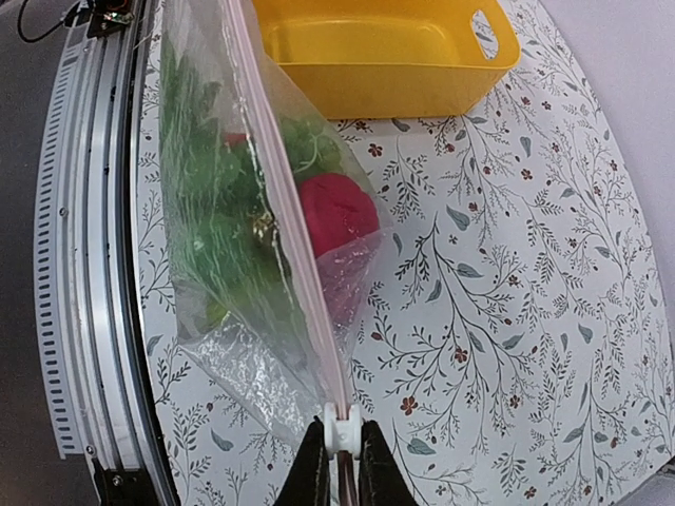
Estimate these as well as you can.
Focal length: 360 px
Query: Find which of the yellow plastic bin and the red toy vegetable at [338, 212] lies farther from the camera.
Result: The yellow plastic bin.
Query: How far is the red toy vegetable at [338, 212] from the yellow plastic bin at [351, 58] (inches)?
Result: 11.6 in.
